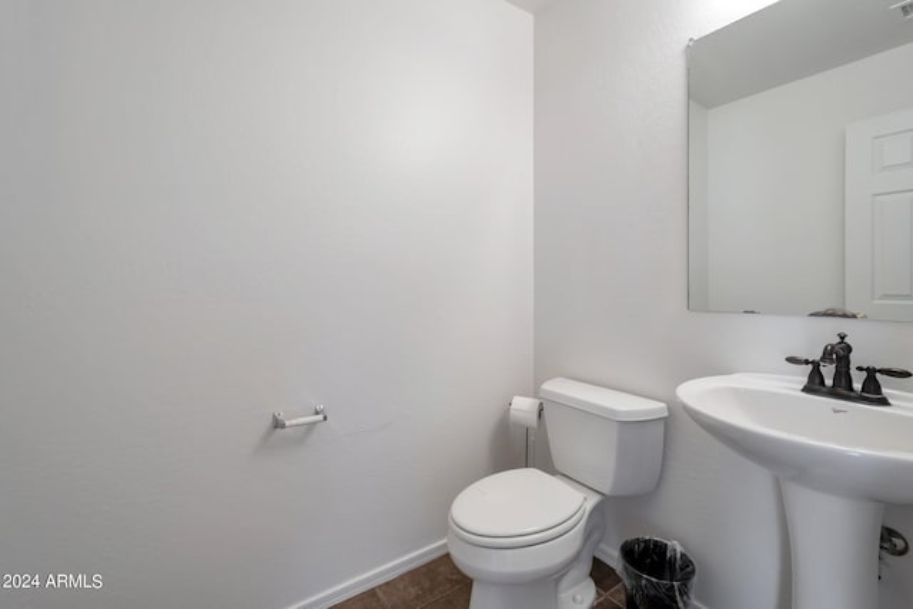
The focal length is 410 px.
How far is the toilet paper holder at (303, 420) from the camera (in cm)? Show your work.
Edges: (272, 422), (326, 413)
Physical size ~ 18.0 cm
Size in pixels = sqrt((326 - 272)**2 + (422 - 413)**2) = 55 px
Depth = focal length * physical size / size in pixels = 410 * 18.0 / 55 = 134.2 cm
